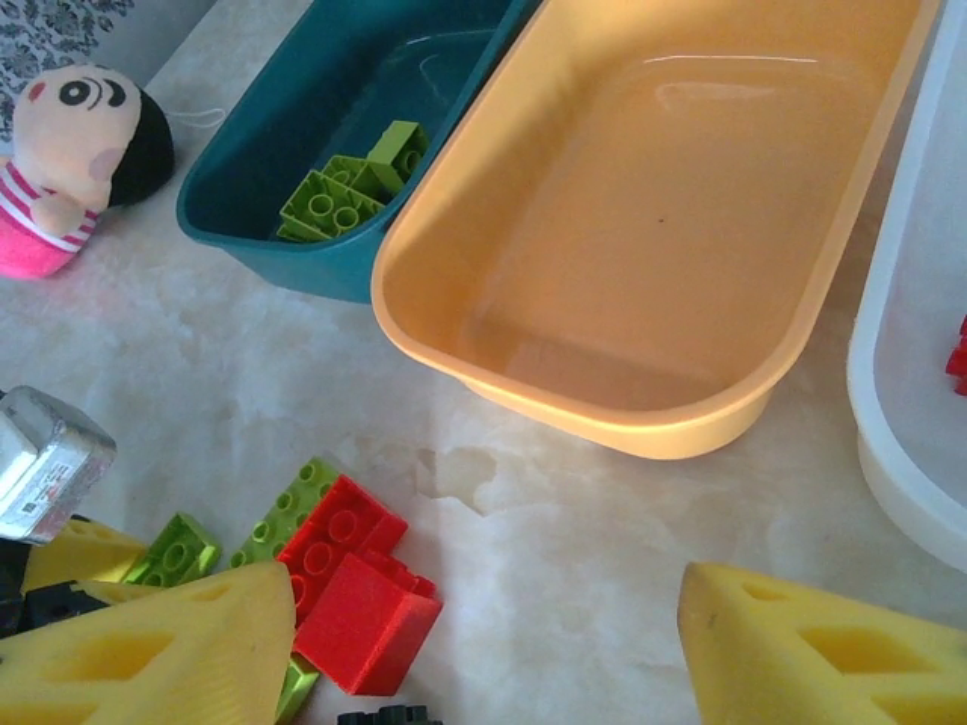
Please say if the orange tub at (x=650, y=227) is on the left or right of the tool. Right
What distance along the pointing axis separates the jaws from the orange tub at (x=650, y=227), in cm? ~21.1 cm
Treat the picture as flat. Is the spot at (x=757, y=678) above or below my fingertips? Below
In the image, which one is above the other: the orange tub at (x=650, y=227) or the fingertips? The orange tub at (x=650, y=227)
